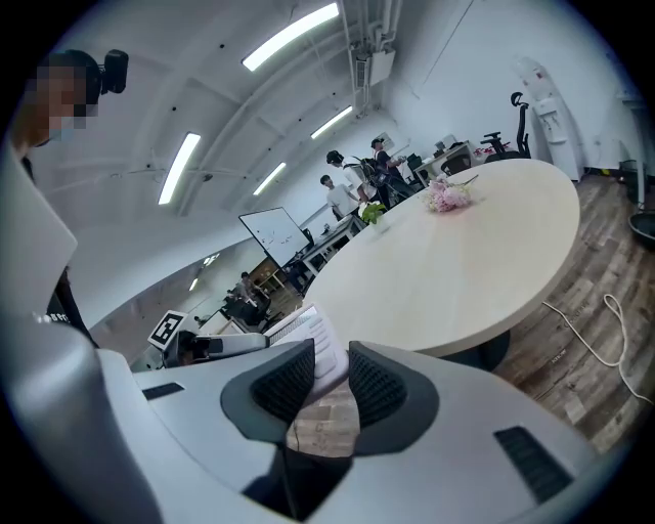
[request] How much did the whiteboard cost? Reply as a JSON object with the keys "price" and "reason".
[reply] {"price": null, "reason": "The photo doesn't show what the whiteboard cost."}
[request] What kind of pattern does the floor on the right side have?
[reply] Wood-grain planks
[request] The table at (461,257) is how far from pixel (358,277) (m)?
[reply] 0.27 meters
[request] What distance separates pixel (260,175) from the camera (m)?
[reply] 4.10 meters
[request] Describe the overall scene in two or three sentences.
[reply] A wide, tilted view shows a bright indoor workspace with white walls, a white ceiling and long strip lights. A gripper with dark ribbed fingers holds a pale object in front of a rounded table, and several people are in the room. Desks, office chairs and a whiteboard can be seen further back.
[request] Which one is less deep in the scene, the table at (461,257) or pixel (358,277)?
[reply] the table at (461,257)
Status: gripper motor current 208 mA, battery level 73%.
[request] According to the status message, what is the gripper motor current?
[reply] The gripper motor current is 208 mA.
